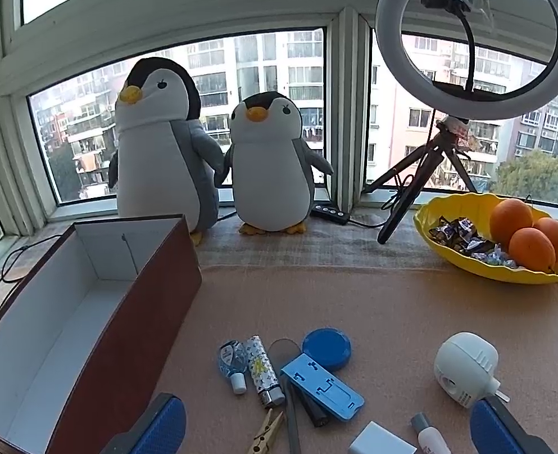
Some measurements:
The distance from the camera to point (x=185, y=358) comes out to 34.6 centimetres.
The camera is separated from point (x=339, y=311) by 38.7 centimetres.
Point (x=537, y=117) is at a depth of 49.4 centimetres.
Comparing point (x=420, y=444) with point (x=399, y=99), the object at greater depth is point (x=399, y=99).
Ranking point (x=304, y=86) and point (x=285, y=21) by depth, the farther comes out as point (x=304, y=86).
